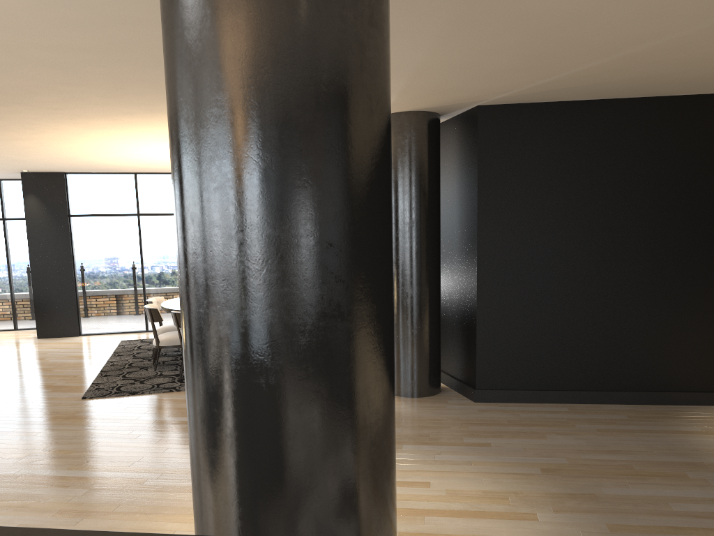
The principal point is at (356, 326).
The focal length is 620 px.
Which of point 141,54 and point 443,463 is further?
point 443,463

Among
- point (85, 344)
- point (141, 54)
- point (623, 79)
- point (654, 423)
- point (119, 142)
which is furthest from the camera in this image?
point (85, 344)

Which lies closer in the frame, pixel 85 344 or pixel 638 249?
pixel 638 249

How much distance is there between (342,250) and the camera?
85.1 inches

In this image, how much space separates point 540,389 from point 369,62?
4279 mm

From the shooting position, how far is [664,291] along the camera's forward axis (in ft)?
18.1

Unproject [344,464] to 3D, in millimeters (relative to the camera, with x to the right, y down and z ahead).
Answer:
(-48, 506, 2268)

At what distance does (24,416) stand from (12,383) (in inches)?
63.7

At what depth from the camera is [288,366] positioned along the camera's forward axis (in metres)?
2.11

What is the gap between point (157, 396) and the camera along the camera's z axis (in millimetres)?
6382

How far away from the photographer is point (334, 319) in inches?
85.5

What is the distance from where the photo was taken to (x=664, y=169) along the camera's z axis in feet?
17.6

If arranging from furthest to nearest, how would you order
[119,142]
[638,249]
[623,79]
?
[119,142], [638,249], [623,79]

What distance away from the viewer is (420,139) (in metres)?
5.75

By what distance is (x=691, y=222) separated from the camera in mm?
5414

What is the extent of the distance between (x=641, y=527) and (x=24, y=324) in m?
11.3

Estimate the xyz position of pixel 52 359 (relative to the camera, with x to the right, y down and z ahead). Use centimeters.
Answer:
(-421, 45, 851)

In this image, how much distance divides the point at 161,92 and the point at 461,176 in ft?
9.19

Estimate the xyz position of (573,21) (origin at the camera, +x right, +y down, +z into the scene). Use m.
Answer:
(1.18, -1.67, 3.36)

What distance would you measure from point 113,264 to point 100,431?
19.7 feet

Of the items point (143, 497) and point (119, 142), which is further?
point (119, 142)

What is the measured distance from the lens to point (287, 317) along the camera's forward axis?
2.09 metres

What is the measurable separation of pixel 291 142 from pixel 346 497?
128cm
